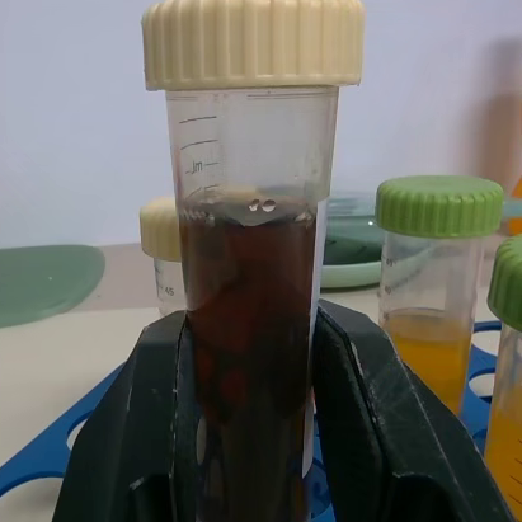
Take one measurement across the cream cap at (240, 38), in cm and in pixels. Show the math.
Physical size ≈ 3.2 cm
Endpoints: (144, 41), (362, 35)
Size in the image = √((362 − 144)² + (41 − 35)²) = 218 px
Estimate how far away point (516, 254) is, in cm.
11.8
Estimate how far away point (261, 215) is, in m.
0.078
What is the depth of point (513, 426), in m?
0.118
